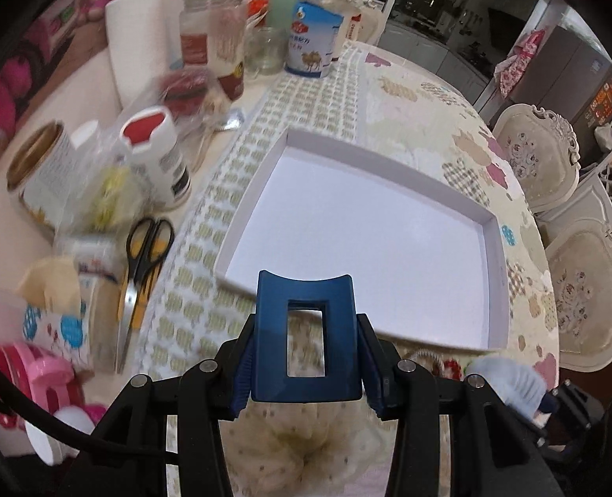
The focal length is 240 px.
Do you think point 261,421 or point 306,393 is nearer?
point 306,393

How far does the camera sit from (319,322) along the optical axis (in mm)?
217

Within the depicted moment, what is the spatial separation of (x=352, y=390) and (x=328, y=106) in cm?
42.4

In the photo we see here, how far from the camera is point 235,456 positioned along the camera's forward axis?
5.04 inches

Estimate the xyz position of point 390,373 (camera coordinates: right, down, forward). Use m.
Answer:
(0.030, 0.044, 0.074)

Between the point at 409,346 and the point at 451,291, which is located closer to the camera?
the point at 409,346

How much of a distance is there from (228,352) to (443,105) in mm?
737

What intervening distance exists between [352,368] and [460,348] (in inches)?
7.12

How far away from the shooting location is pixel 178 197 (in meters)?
0.235

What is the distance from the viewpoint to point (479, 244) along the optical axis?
295 mm

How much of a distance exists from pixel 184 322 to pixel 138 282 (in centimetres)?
6.7

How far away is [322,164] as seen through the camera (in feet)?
0.985

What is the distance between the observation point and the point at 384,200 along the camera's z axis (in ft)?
0.954

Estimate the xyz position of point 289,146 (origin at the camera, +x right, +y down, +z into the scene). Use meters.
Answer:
(-0.023, -0.137, 0.304)

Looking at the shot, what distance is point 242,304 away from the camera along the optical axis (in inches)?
8.36

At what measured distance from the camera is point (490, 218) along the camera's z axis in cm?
29.6

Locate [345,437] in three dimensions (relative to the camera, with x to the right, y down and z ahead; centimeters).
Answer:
(3.3, 15.6, 15.2)

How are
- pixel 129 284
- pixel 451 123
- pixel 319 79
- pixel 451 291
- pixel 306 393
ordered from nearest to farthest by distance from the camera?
pixel 306 393
pixel 129 284
pixel 451 291
pixel 319 79
pixel 451 123

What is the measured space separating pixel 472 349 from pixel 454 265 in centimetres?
11.1

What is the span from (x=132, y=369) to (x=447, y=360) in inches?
12.70

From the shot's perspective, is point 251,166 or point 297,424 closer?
point 297,424

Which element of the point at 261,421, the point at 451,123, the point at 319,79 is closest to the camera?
the point at 261,421

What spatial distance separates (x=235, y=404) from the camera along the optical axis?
0.065m
